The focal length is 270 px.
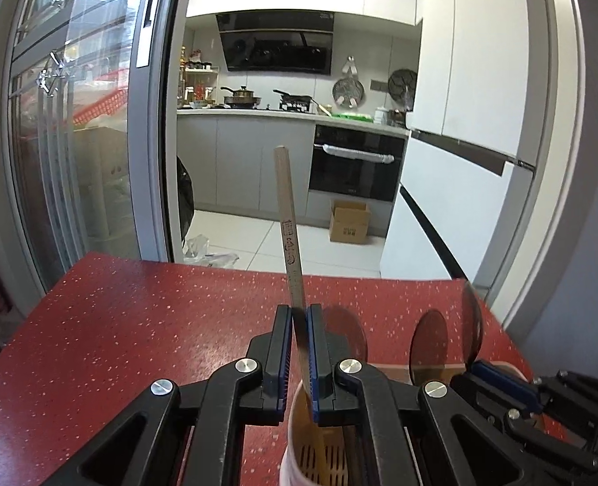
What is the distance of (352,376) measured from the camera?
0.073 m

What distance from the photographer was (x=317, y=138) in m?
1.677

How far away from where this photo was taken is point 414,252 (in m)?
0.930

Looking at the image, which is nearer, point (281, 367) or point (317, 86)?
point (281, 367)

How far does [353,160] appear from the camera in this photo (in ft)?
5.607

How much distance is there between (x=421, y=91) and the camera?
3.229ft

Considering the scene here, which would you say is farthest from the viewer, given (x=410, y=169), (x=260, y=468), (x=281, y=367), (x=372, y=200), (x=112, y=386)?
(x=372, y=200)

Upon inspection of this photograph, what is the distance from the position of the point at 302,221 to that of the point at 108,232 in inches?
58.23

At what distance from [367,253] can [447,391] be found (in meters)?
1.688

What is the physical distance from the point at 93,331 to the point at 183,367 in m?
0.146

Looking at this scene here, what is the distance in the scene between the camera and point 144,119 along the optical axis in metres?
0.354

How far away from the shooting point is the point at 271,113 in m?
1.626

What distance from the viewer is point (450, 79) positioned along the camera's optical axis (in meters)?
0.657

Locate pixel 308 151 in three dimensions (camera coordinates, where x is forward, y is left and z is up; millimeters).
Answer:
(1727, -63, 600)

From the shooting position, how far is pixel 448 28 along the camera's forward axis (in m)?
0.617

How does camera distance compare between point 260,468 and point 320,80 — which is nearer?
point 260,468

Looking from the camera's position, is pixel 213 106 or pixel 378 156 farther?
pixel 213 106

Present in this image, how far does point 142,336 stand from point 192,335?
0.218 feet

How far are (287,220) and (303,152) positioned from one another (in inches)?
67.23

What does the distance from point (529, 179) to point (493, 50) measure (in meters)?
0.321

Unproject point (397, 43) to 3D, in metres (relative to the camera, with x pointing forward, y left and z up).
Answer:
(1.674, -0.797, 1.622)

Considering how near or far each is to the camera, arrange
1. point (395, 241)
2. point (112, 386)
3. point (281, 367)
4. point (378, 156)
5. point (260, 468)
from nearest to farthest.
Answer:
point (281, 367) → point (260, 468) → point (112, 386) → point (395, 241) → point (378, 156)

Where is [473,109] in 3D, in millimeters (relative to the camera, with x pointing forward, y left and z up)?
(525, -440, 335)
